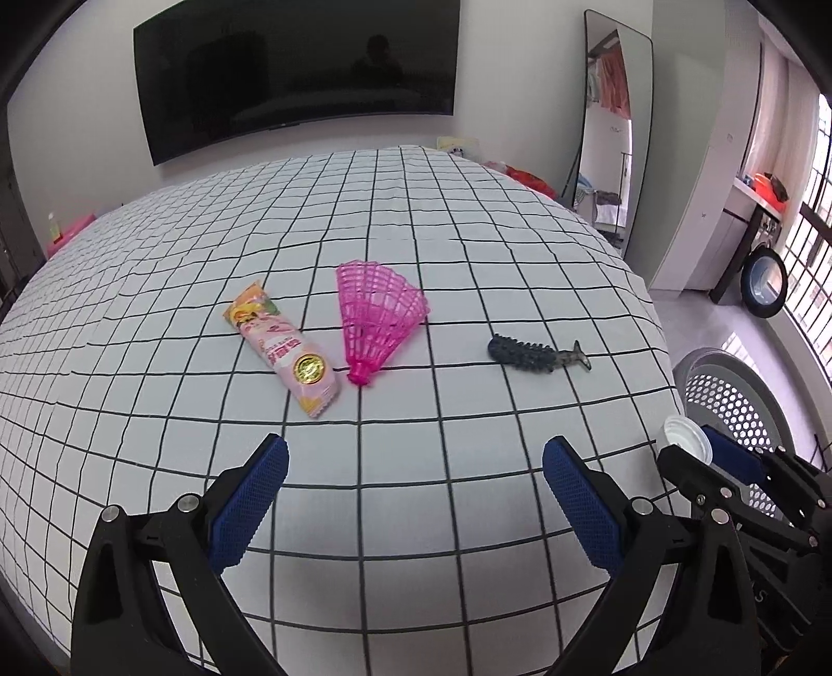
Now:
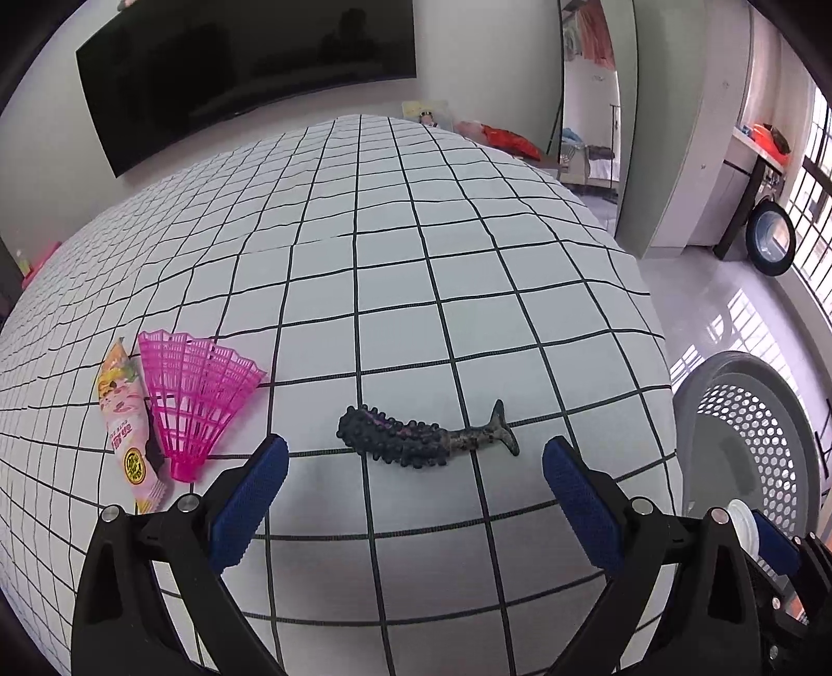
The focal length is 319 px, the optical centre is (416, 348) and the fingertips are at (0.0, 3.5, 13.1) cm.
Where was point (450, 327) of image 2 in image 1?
[538, 303]
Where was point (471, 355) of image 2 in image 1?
[553, 319]
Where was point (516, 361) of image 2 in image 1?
[579, 324]
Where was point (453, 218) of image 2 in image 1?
[524, 240]
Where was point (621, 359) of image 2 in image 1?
[638, 331]
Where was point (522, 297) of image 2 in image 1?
[577, 292]
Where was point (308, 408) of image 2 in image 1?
[459, 338]
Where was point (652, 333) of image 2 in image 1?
[656, 325]
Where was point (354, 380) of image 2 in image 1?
[487, 325]
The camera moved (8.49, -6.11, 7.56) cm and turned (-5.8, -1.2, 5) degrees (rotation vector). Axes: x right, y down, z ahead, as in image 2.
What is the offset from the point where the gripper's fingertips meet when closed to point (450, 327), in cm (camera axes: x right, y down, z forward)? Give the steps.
In image 1: (538, 303)
Lens distortion: too large to triangulate
Depth by eye ≈ 16.9 cm
Right of the camera = (x − centre x) × depth ÷ focal length = (450 − 416) × 16.9 ÷ 319 = 1.8 cm
Down from the camera = (y − centre y) × depth ÷ focal length = (327 − 348) × 16.9 ÷ 319 = -1.1 cm
Offset = (right, down, depth) − fingertips = (1.8, -1.1, 16.9) − (0.0, 3.5, 13.1) = (1.8, -4.6, 3.8) cm
Is that point where the fingertips would close? no
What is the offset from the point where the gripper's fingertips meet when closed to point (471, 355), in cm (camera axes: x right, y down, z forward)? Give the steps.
In image 1: (553, 319)
Lens distortion: too large to triangulate
Depth by eye ≈ 15.8 cm
Right of the camera = (x − centre x) × depth ÷ focal length = (471 − 416) × 15.8 ÷ 319 = 2.7 cm
Down from the camera = (y − centre y) × depth ÷ focal length = (355 − 348) × 15.8 ÷ 319 = 0.3 cm
Offset = (right, down, depth) − fingertips = (2.7, 0.3, 15.8) − (0.0, 3.5, 13.1) = (2.7, -3.2, 2.7) cm
Is that point where the fingertips would close? no
